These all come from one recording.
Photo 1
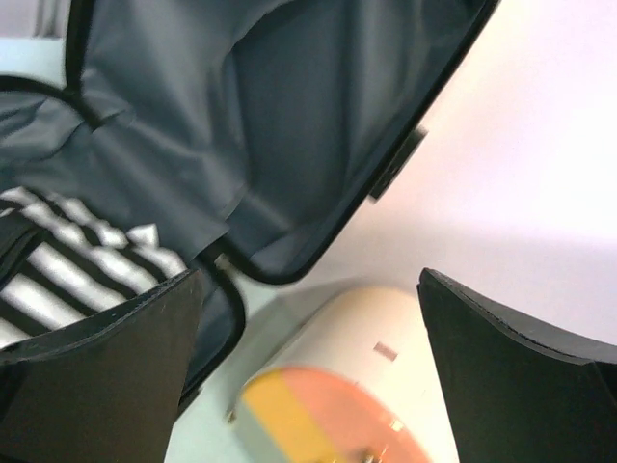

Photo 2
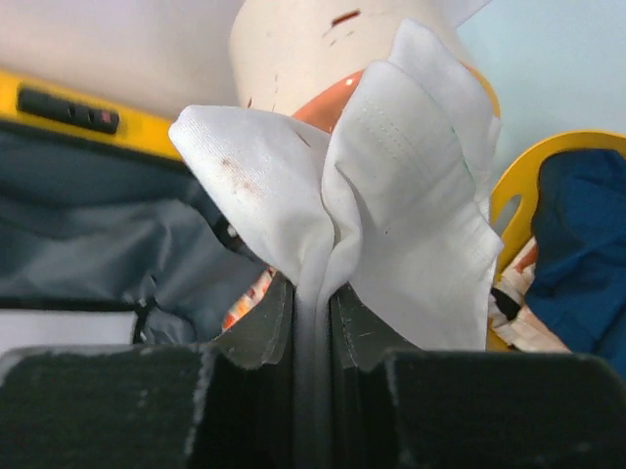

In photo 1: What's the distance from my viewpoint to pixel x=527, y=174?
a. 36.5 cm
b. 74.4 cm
a
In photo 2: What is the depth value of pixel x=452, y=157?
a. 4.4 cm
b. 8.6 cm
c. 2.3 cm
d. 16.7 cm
d
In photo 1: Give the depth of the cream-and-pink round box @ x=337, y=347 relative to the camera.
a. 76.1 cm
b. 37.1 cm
b
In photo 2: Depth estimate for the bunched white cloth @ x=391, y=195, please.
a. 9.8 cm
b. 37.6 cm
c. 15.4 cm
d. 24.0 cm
c
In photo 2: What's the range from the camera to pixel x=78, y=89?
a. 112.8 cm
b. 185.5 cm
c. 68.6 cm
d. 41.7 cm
d
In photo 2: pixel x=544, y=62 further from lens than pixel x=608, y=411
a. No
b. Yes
b
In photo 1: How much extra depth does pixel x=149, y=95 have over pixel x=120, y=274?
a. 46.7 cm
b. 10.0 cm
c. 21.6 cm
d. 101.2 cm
b
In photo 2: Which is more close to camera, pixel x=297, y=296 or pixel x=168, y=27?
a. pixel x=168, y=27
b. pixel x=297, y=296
b
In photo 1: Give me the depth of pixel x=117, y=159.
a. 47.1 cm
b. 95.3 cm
a
